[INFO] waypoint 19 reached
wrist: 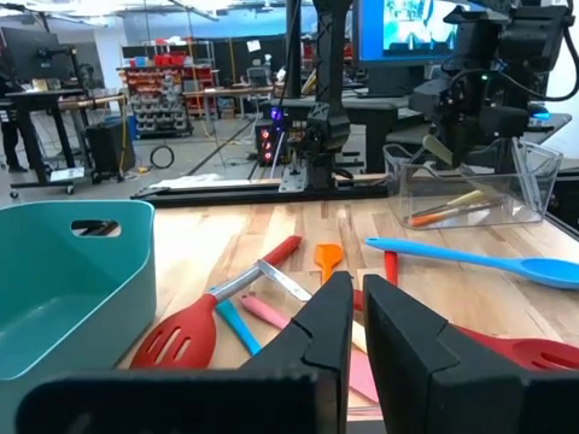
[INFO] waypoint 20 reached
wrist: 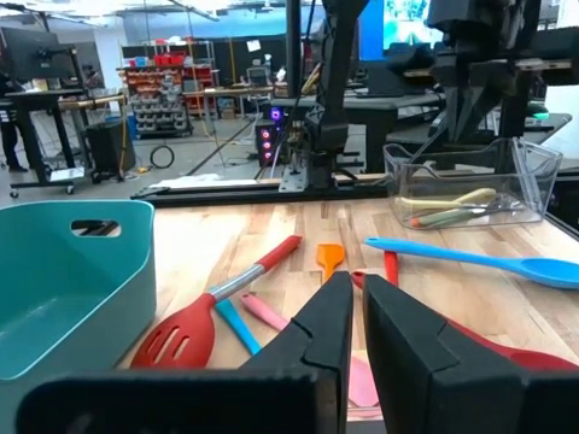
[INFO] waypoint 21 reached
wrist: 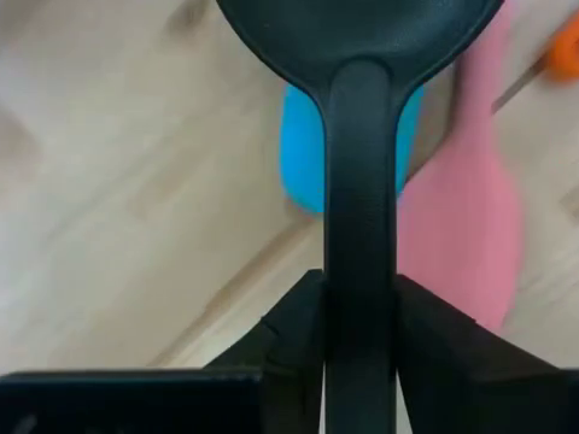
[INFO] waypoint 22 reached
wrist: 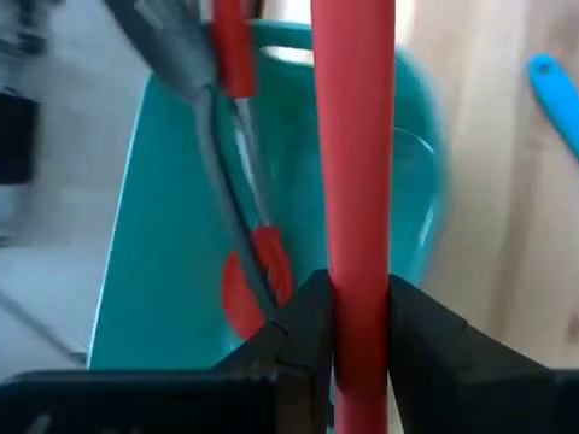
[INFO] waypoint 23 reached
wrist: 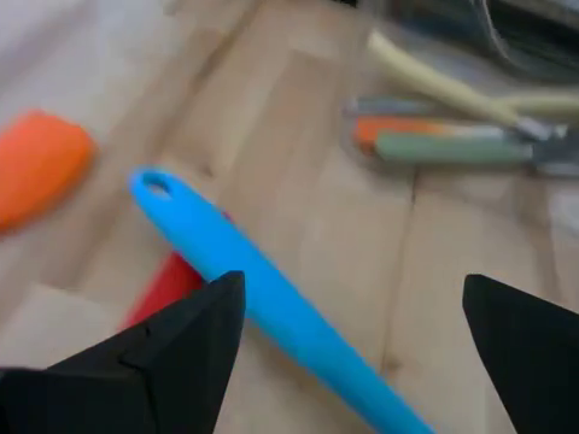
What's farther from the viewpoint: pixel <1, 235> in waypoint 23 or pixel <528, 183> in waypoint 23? pixel <528, 183> in waypoint 23
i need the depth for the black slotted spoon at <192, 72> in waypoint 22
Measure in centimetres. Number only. 20.8
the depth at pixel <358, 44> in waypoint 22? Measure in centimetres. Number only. 6.9
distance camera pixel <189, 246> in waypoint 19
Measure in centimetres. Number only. 62.3
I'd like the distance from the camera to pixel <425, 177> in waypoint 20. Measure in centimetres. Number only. 60.8
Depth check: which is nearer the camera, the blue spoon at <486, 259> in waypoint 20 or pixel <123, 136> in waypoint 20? blue spoon at <486, 259> in waypoint 20
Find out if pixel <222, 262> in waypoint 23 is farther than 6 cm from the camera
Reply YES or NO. YES
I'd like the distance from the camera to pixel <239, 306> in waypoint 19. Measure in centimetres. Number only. 45.6
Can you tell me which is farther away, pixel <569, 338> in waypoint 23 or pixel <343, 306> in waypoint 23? pixel <343, 306> in waypoint 23
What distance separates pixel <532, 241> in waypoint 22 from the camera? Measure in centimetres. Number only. 24.9
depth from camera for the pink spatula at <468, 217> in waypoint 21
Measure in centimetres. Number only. 14.4
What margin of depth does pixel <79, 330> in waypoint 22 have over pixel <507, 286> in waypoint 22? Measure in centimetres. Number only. 177.2
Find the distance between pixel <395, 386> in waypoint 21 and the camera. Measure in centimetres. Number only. 8.6
